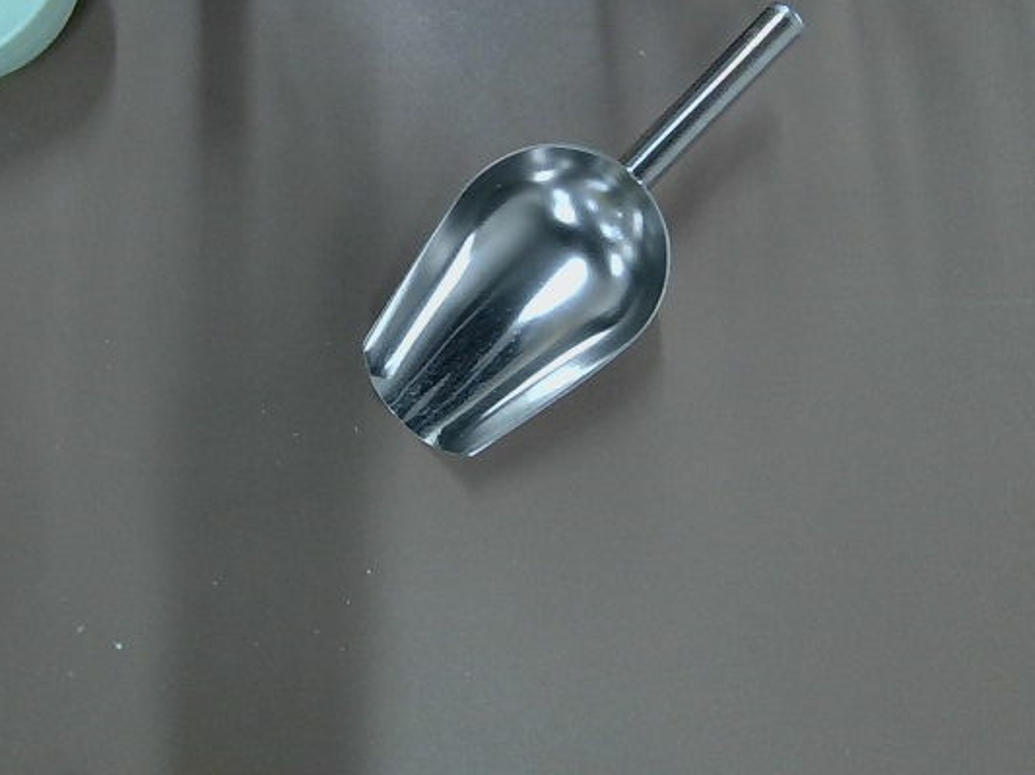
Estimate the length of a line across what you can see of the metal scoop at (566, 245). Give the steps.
Physical size ~ 23.8 cm
Edges: (398, 415), (797, 15)
Size in pixels = sqrt((797 - 398)**2 + (415 - 15)**2) = 565 px
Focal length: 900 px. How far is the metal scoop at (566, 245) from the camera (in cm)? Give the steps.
Distance from the camera = focal length * physical size / size in pixels = 900 * 23.8 / 565 = 37.9 cm
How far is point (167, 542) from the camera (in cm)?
41.0
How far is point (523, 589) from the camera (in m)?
0.40
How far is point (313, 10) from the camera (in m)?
0.44
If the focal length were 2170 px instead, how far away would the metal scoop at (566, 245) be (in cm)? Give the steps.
Distance from the camera = focal length * physical size / size in pixels = 2170 * 23.8 / 565 = 91.4 cm
